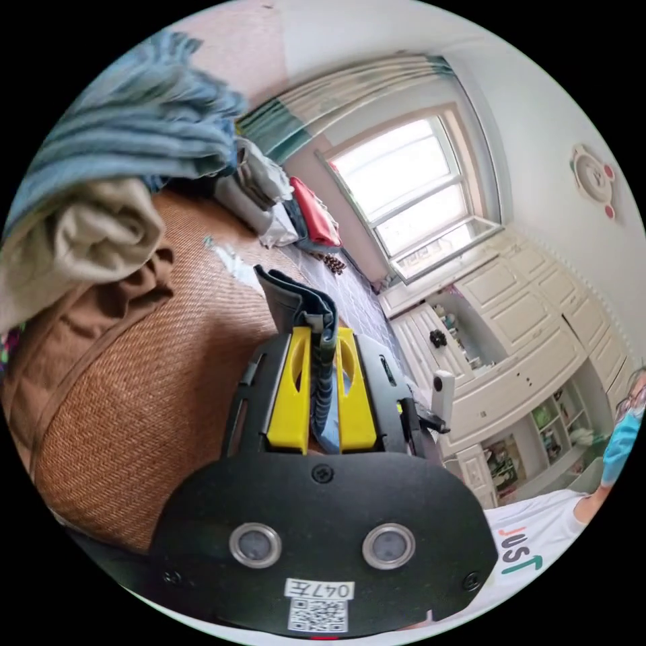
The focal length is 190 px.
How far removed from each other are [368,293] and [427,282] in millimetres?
979

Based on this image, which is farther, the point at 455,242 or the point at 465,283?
the point at 455,242

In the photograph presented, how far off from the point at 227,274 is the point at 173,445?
340 mm

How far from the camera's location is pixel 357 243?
2.804m

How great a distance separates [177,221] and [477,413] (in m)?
2.544

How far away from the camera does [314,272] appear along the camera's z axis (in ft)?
3.260

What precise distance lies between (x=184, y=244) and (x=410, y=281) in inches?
121.97

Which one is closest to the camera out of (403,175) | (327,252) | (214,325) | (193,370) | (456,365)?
(193,370)

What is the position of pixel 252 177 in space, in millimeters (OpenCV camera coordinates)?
(-219, -451, 439)

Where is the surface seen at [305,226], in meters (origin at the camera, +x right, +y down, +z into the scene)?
(-0.097, -0.503, 0.867)

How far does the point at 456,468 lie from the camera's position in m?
1.277

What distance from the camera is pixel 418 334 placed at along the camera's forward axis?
244.5 cm

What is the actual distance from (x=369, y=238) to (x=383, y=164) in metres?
1.305

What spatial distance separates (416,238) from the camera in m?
3.209

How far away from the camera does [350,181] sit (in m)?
2.435

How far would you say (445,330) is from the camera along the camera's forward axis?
7.298ft

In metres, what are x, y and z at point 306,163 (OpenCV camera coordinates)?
(-0.223, -2.032, 1.818)

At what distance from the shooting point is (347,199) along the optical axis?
2227mm

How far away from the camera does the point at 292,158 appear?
1746 mm

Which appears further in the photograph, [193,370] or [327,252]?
[327,252]

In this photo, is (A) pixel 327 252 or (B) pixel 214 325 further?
(A) pixel 327 252

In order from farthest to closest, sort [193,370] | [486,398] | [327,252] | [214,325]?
[486,398] > [327,252] > [214,325] > [193,370]

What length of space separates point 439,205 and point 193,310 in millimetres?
4101
